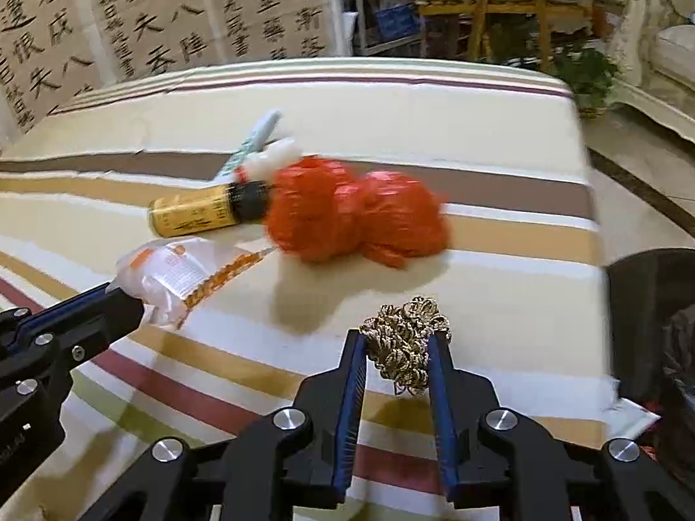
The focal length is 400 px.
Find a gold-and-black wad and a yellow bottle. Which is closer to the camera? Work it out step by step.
Gold-and-black wad: at (408, 349), depth ≈ 12.6 cm
Yellow bottle: at (197, 212), depth ≈ 20.2 cm
Compare the depths: 12.6 < 20.2
Closer to the camera: gold-and-black wad
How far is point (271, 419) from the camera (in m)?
0.076
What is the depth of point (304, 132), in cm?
28.1
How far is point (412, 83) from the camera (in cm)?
32.6
